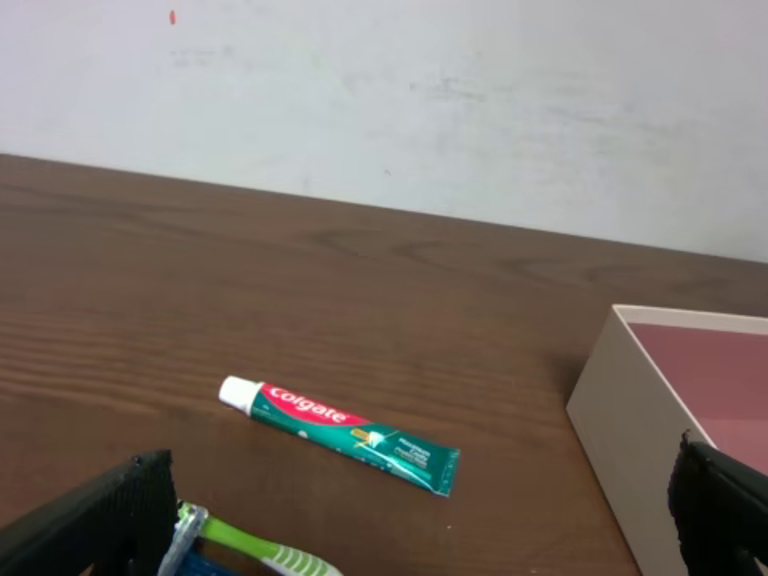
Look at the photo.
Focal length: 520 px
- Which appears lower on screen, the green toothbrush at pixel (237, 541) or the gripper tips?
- The green toothbrush at pixel (237, 541).
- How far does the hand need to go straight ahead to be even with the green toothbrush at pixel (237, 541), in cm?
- About 9.3 centimeters.
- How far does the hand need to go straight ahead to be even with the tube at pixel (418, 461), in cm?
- About 15.2 centimeters.
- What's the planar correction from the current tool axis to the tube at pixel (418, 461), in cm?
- 0.3 centimeters right and 14.7 centimeters down.
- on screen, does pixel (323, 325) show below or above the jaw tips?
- Above.
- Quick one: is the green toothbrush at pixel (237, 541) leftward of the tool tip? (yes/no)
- Yes.
